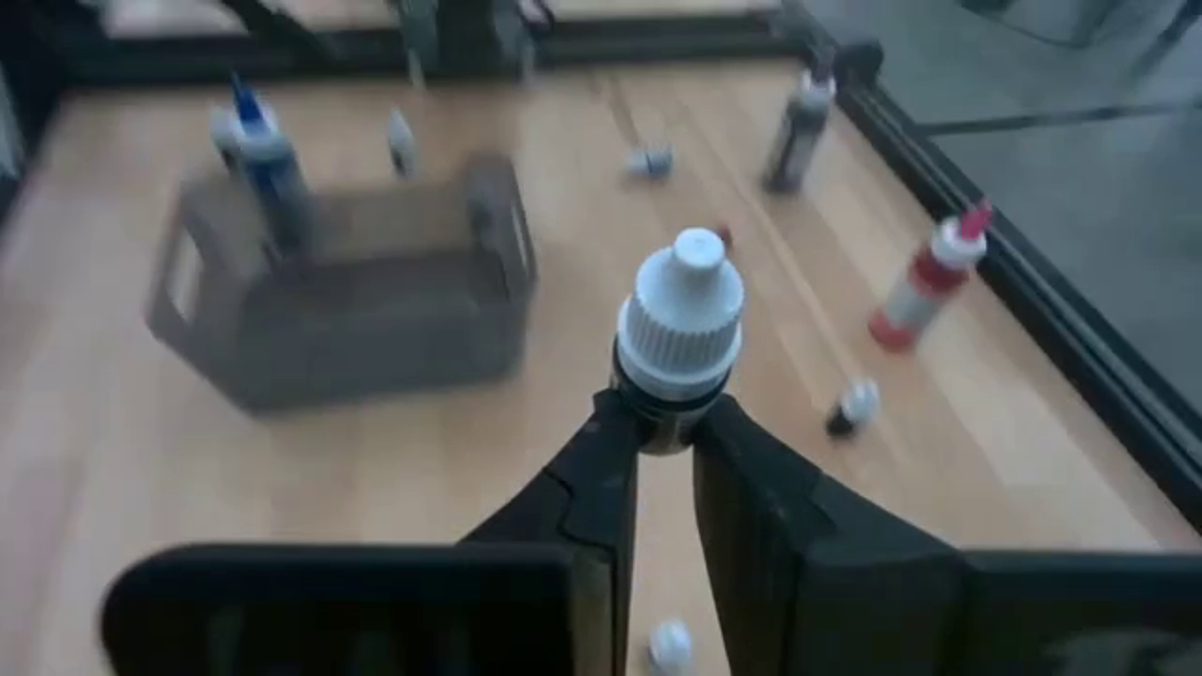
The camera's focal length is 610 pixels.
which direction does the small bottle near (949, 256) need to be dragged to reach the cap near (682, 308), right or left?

left

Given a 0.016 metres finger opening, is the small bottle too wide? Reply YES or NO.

YES

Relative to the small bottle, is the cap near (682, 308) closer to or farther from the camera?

closer

